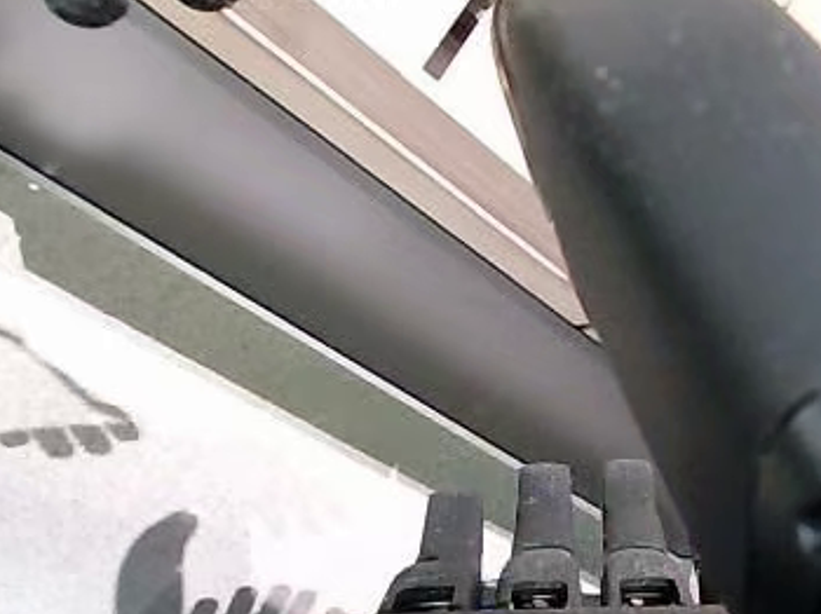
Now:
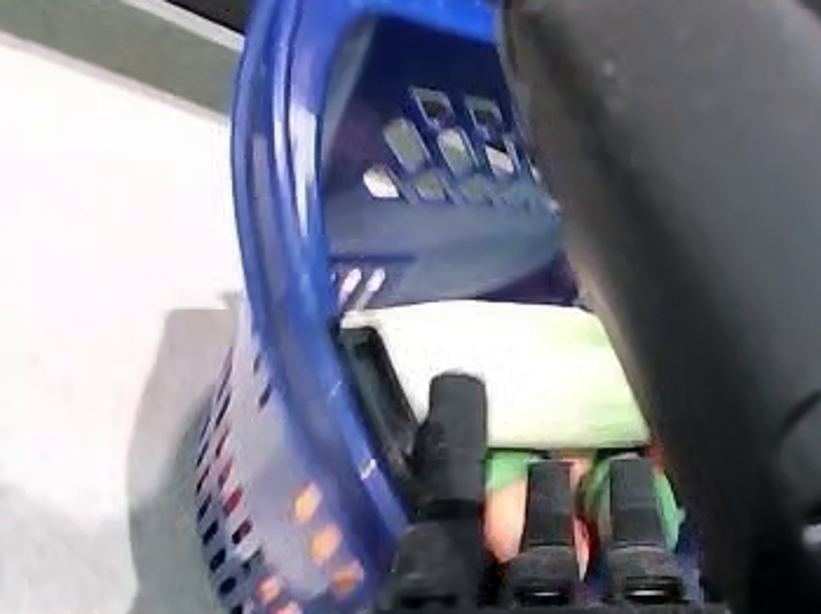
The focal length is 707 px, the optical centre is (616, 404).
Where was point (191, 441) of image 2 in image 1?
out of view
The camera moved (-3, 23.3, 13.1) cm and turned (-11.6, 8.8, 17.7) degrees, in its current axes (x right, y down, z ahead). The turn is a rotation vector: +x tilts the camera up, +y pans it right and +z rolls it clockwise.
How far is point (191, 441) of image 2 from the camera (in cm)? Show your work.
Match in image 1: out of view, so can't triangulate
Estimated depth: about 43.7 cm
